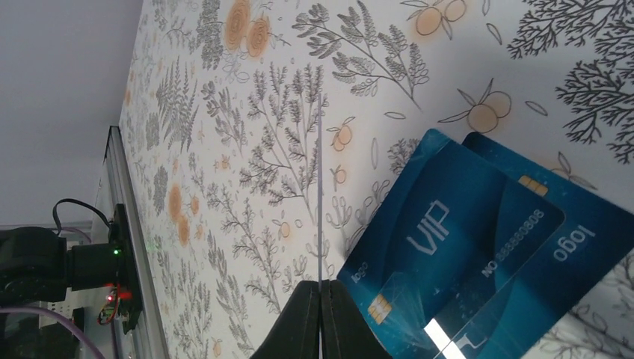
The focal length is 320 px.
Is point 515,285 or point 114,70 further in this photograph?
point 114,70

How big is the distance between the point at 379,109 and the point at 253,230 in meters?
0.124

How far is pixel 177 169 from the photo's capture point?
34.4cm

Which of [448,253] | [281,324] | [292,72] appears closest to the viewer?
[281,324]

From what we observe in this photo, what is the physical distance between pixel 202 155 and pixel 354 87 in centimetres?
18.4

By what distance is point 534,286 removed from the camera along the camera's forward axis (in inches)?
3.78

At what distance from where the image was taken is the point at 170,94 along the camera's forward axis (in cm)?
37.6

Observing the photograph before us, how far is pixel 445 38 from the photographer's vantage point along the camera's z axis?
0.399 ft

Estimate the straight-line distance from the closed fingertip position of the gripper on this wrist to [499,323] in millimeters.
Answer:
58

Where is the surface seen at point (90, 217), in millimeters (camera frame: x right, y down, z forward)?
(-548, 84, 763)

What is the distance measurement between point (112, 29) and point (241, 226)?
0.515 m

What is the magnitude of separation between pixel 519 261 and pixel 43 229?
0.528 meters

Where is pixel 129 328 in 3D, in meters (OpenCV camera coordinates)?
(-0.257, 0.199, 0.432)

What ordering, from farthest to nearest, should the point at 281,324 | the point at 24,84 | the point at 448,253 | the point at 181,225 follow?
the point at 24,84 → the point at 181,225 → the point at 448,253 → the point at 281,324

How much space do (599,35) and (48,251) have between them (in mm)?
534

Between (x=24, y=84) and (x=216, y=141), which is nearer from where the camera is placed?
(x=216, y=141)

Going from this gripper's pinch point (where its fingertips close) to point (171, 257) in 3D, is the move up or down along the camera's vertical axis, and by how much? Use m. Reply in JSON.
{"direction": "down", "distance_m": 0.047}

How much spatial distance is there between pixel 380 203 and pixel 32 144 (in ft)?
2.401

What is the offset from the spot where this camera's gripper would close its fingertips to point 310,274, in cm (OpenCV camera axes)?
(-0.6, 1.6, 7.9)

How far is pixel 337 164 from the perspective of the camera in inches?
6.40

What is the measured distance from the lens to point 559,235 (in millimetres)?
92

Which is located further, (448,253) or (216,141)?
(216,141)

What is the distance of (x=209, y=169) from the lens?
279mm

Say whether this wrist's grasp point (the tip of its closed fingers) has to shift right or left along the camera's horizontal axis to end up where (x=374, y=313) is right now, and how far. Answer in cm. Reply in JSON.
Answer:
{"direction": "right", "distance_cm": 2.3}

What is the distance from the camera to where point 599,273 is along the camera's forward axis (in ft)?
0.280

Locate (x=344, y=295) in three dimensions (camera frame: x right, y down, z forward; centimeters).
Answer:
(0.6, 2.8, 7.9)

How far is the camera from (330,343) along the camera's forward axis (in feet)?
0.203
